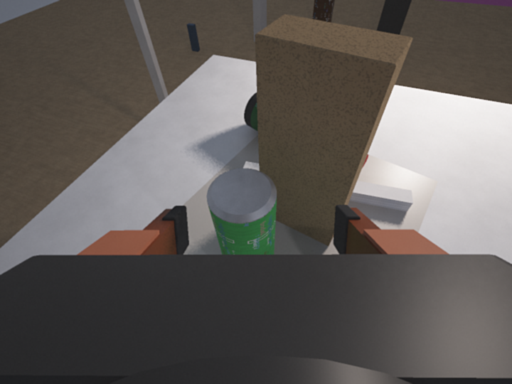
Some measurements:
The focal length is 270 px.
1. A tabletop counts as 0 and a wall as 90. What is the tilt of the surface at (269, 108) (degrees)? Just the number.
90
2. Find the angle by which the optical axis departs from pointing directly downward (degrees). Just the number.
39
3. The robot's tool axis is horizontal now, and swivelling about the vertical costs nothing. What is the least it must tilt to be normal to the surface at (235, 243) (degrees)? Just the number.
0
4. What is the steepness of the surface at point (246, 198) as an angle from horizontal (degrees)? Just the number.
0
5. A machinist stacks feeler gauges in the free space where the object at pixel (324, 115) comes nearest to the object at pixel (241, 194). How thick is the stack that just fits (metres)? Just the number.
0.041
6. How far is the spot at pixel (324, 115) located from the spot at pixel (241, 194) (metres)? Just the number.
0.084
